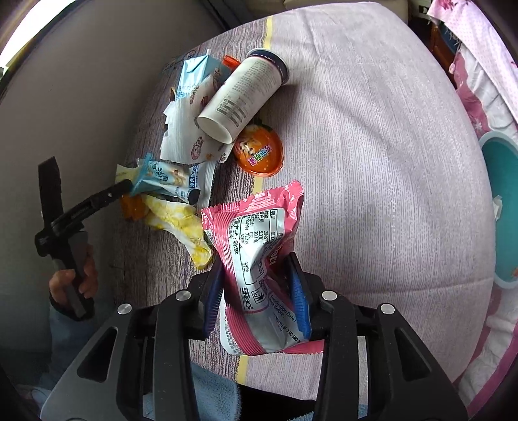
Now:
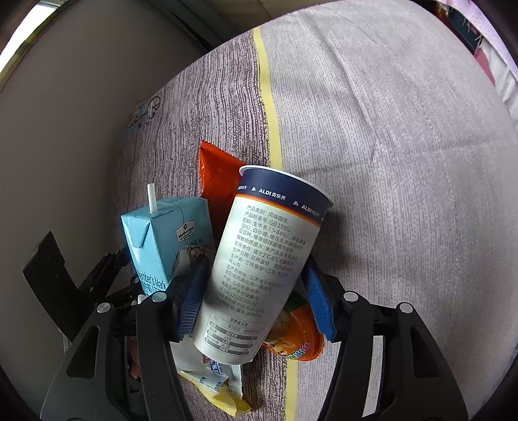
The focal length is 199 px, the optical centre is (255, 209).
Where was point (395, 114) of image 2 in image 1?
[334, 50]
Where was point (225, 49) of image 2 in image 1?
[248, 26]
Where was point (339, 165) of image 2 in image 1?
[297, 68]
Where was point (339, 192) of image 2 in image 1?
[296, 76]
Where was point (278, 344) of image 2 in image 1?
[249, 141]
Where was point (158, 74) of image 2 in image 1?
[187, 46]
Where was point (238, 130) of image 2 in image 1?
hidden
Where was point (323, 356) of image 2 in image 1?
[283, 167]
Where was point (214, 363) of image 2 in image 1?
[197, 171]
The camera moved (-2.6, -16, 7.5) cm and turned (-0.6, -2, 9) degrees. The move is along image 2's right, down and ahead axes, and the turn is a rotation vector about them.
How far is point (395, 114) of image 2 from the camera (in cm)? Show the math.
Match in image 1: (334, 50)
Lens distortion: too large to triangulate
Depth ~ 10.8 cm
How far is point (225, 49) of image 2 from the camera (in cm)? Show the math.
Match in image 1: (248, 26)
Lens distortion: too large to triangulate
Depth ~ 20.2 cm
